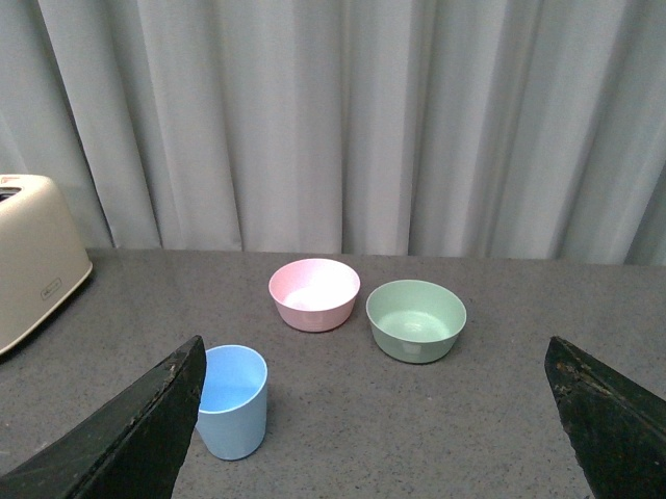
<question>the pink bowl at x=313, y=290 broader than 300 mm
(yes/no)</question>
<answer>No</answer>
